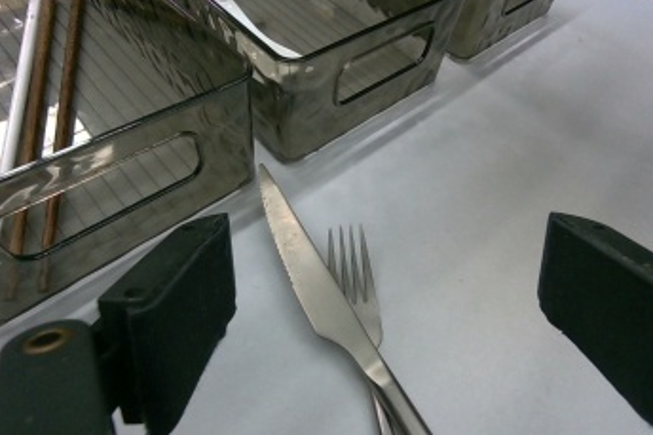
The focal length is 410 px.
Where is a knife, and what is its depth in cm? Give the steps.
Pixel: (329, 310)
Edge pixels: (310, 319), (344, 298)
Size in the image = sqrt((344 - 310)**2 + (319 - 298)**2) = 40 px
True size ~ 1.9 cm
Distance from the camera = focal length * true size / size in the image = 410 * 1.9 / 40 = 19.5 cm
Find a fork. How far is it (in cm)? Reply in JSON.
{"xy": [355, 287], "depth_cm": 21.4}
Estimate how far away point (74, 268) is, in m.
0.186
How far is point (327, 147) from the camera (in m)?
0.268
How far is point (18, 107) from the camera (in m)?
0.243
